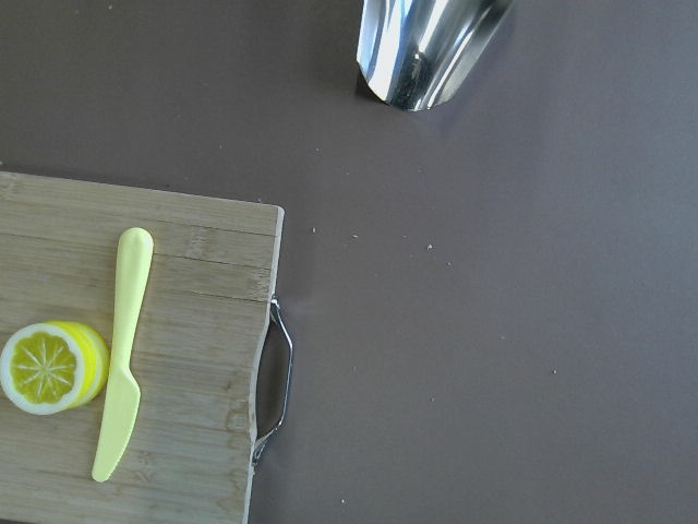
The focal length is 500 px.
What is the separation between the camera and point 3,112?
354 millimetres

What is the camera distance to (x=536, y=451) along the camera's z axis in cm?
35.0

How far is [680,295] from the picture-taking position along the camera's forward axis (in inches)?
13.52

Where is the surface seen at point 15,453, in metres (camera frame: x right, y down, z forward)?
(-0.229, 0.132, 0.343)

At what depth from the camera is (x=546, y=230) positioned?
0.34 metres

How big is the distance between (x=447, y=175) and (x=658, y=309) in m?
0.17

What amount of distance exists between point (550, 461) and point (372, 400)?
130 millimetres

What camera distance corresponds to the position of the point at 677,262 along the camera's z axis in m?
0.34

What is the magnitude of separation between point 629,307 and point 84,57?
1.361 feet

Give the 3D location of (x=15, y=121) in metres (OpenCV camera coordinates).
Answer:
(-0.236, -0.098, 0.354)

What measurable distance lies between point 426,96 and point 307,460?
0.26m

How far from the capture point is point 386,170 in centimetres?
34.7

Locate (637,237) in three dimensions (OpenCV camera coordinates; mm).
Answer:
(195, -16, 343)

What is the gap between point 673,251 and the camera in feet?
1.12

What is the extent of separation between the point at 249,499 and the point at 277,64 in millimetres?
301

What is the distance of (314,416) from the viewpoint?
354 mm

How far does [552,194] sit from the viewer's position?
0.34m

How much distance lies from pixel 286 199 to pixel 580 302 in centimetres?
21.5
